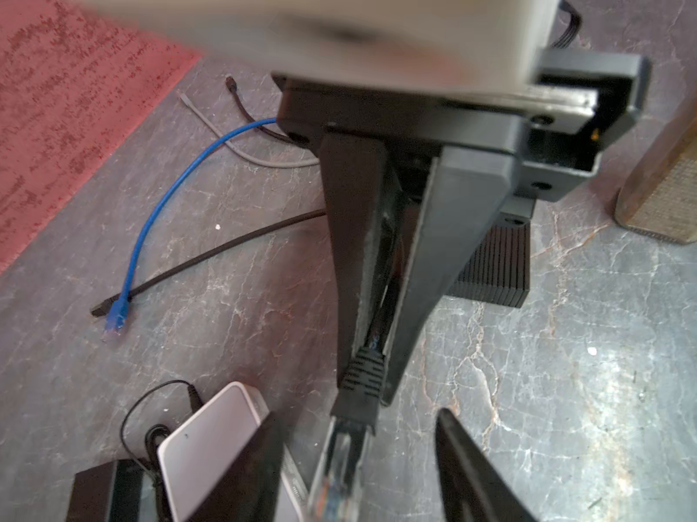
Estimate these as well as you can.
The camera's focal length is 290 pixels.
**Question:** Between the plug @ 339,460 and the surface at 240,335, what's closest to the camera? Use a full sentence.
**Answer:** Comparing how far the plug @ 339,460 and the surface at 240,335 are from the camera, the nearer is the plug @ 339,460.

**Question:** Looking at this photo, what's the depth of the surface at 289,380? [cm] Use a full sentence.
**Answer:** From the viewpoint of this photo, the surface at 289,380 is 23cm away.

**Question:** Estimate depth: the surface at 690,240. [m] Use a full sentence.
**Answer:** The surface at 690,240 lies at roughly 0.19m from the camera.

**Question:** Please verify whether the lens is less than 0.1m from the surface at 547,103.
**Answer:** yep

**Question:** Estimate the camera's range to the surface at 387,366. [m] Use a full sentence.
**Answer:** Along the camera's viewing axis, the surface at 387,366 is 0.10m out.

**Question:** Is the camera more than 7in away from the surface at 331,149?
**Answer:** nope

